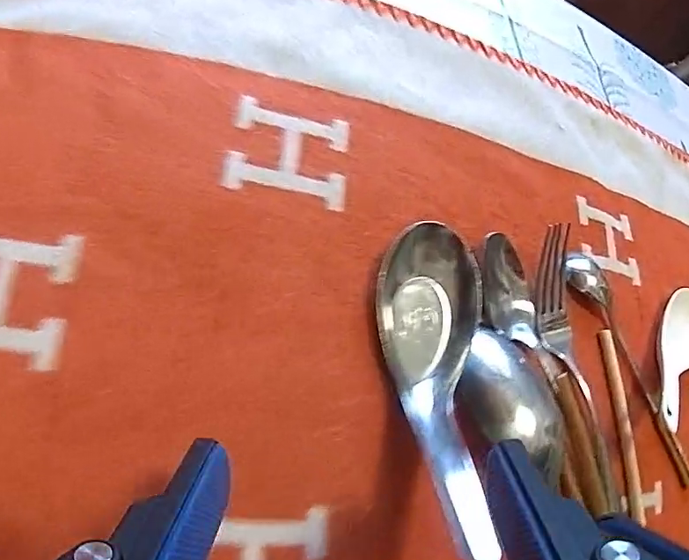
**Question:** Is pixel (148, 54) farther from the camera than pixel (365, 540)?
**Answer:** yes

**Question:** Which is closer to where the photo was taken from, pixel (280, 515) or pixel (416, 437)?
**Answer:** Looking at pixel (280, 515) and pixel (416, 437), what sits nearer the lens is pixel (280, 515).

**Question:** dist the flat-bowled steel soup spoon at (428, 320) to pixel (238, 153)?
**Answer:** The direct distance between the flat-bowled steel soup spoon at (428, 320) and pixel (238, 153) works out to 3.6in.

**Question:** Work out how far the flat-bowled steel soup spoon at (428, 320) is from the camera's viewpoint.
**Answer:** In this image, the depth of the flat-bowled steel soup spoon at (428, 320) is roughly 7.5in.

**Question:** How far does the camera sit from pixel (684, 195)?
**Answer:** As far as I can tell, pixel (684, 195) is 13.1in from the camera.

